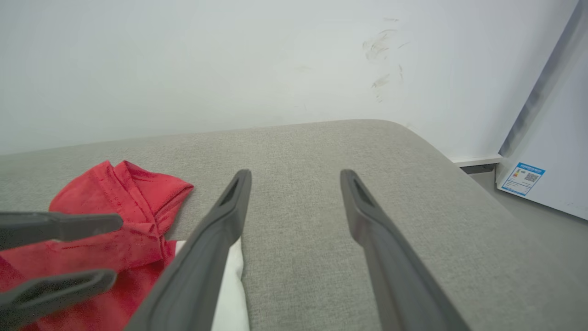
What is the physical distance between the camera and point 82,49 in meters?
0.466

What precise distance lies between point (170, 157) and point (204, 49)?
0.293m

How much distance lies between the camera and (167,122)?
578 millimetres

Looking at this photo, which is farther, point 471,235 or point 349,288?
point 471,235

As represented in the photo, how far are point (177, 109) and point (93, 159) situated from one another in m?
0.252

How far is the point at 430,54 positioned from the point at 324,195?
526 mm

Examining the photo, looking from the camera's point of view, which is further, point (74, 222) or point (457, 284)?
point (457, 284)

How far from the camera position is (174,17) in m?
0.456

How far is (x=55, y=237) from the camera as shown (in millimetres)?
117

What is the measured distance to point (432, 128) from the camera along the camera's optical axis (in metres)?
0.674

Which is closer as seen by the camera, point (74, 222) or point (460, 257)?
point (74, 222)

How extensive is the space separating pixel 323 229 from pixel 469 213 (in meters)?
0.168

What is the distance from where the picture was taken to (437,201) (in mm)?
259

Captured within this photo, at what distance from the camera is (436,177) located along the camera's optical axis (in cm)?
29.8

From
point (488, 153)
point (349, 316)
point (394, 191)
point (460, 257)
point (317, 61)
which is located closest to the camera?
point (349, 316)

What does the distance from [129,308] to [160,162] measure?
0.213 metres

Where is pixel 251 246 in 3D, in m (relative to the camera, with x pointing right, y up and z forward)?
(-0.039, -0.079, 0.212)

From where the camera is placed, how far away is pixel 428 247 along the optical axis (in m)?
0.209

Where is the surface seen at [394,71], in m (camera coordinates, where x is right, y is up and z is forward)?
(0.262, 0.235, 0.569)

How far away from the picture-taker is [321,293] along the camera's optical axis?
179 millimetres

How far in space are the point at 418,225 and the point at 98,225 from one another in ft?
0.874

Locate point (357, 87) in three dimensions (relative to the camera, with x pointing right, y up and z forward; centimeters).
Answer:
(16.9, 19.8, 58.2)

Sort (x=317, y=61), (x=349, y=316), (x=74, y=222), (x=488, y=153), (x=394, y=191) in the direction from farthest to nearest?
(x=488, y=153)
(x=317, y=61)
(x=394, y=191)
(x=349, y=316)
(x=74, y=222)
